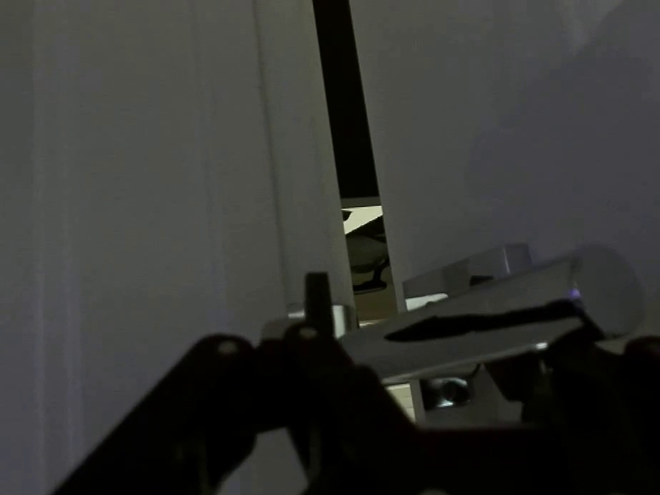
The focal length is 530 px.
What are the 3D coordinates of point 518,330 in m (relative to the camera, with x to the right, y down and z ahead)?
(0.046, 0.021, 0.133)

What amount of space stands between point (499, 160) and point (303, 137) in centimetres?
10.3

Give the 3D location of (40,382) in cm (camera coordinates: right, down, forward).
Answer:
(-11.2, 5.2, 19.8)

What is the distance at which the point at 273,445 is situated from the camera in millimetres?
225

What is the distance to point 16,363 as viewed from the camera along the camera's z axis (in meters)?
0.196

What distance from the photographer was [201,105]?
0.249 metres

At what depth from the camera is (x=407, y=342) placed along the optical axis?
6.38 inches

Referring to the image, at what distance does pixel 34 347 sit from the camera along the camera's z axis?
200 mm

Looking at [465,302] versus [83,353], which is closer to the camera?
[465,302]

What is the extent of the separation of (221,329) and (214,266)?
0.091 feet

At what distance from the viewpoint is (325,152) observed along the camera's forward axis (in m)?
0.290

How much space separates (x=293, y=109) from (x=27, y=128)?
0.421 ft

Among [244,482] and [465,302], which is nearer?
[465,302]

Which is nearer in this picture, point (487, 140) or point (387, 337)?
point (387, 337)

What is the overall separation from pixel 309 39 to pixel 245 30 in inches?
1.83

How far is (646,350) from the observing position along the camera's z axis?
120 millimetres

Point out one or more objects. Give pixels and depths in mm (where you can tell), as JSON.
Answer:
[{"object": "door", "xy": [556, 131]}, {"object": "silver lever handle", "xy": [504, 296], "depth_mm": 137}, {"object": "silver plate", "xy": [343, 318]}]

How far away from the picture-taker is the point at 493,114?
0.234 meters
